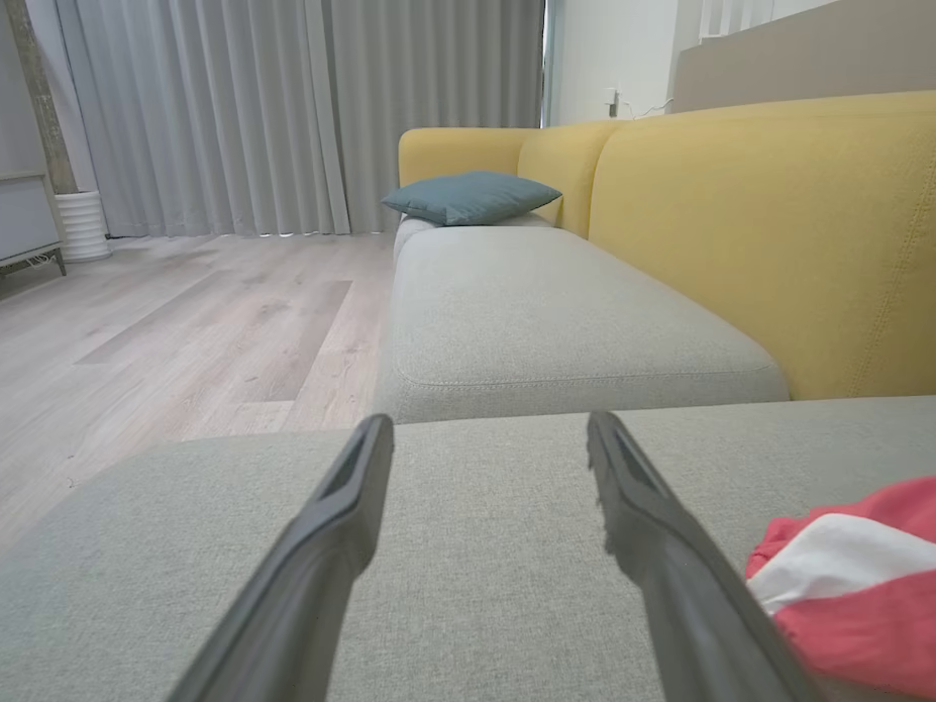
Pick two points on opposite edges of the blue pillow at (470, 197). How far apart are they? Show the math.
Physical size ≈ 65.9 cm
Edges: (382, 201), (560, 194)
Size in pixels = √((560 - 382)² + (201 - 194)²) = 178 px
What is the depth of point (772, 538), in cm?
25.2
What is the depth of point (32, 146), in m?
2.582
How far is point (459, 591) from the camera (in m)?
0.266
